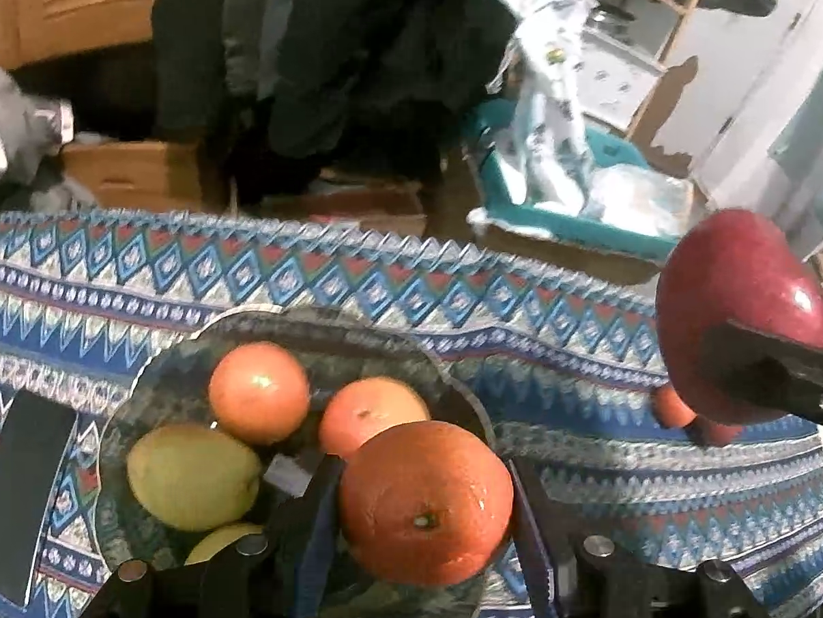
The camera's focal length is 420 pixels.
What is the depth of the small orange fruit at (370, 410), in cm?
25.0
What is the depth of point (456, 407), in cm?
25.6
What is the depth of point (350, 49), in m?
0.380
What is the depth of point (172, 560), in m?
0.208
